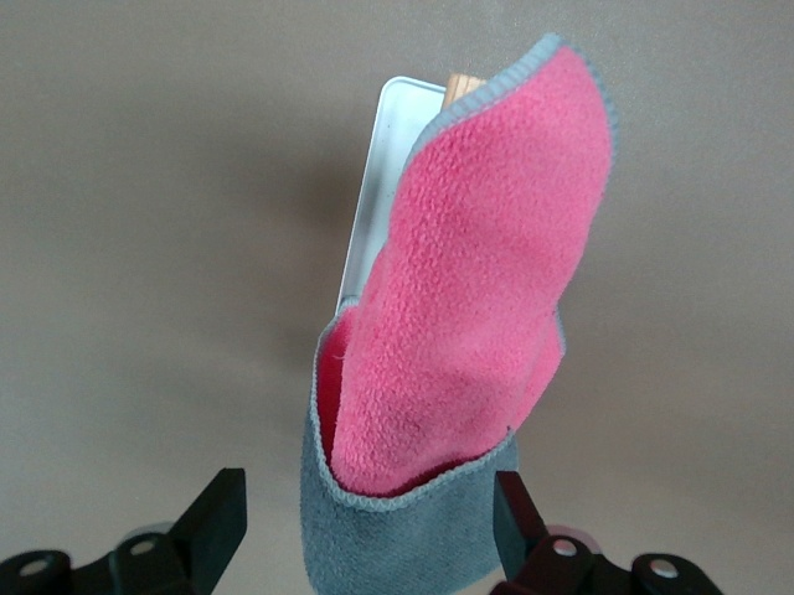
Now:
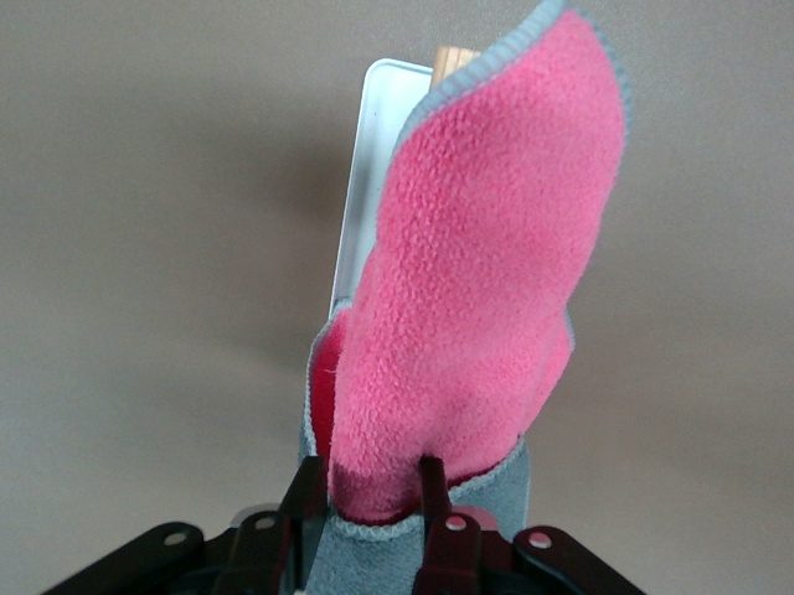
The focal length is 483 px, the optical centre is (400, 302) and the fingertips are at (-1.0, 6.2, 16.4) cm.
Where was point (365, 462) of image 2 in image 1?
[369, 438]
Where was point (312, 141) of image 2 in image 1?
[327, 149]
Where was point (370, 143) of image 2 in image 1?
[382, 153]
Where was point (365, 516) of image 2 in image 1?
[365, 488]
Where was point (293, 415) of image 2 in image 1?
[294, 408]
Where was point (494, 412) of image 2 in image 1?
[486, 400]
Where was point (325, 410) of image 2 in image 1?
[331, 395]
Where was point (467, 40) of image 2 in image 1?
[476, 62]
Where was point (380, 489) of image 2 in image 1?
[380, 464]
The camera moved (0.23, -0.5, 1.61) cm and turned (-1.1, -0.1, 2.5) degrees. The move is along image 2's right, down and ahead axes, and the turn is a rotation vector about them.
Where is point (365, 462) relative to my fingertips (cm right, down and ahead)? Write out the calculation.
Same point in image 1: (369, 438)
Lens distortion: small
Without the rotation = (369, 438) rotated by (1.1, 0.1, -2.5) degrees = (376, 429)
Shift in y = 429 - 462 = -33 px
Pixels from centre = 429 - 302 = 127 px
Depth = (focal length * move down - pixels from centre * move ahead) / shift = (483 * (-0.5) - 127 * 1.61) / (-33) = (-241.5 - 204.47) / (-33) = -445.97 / (-33) = 13.5 cm
Right of the camera = (x - centre x) * depth / focal length = (365 - 400) * 13.5 / 483 = -1.0 cm
Down from the camera = (y - centre y) * depth / focal length = (462 - 302) * 13.5 / 483 = 4.5 cm
Offset = (right, down, depth) - fingertips = (-1.0, 4.5, 13.5) - (-1.0, 6.2, 16.4) = (0.0, -1.7, -2.9) cm
Would closing now pinch that exact spot? no
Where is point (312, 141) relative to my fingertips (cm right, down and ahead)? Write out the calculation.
Same point in image 1: (327, 149)
Lens distortion: small
Without the rotation = (327, 149) rotated by (1.1, 0.1, -2.5) degrees = (321, 142)
Shift in x = 321 - 312 = 9 px, too small to triangulate
Depth ~ 23.8 cm
Right of the camera = (x - centre x) * depth / focal length = (312 - 400) * 23.8 / 483 = -4.3 cm
Down from the camera = (y - centre y) * depth / focal length = (141 - 302) * 23.8 / 483 = -7.9 cm
Offset = (right, down, depth) - fingertips = (-4.3, -7.9, 23.8) - (-1.0, 6.2, 16.4) = (-3.3, -14.1, 7.4) cm
Would closing now pinch that exact spot? no
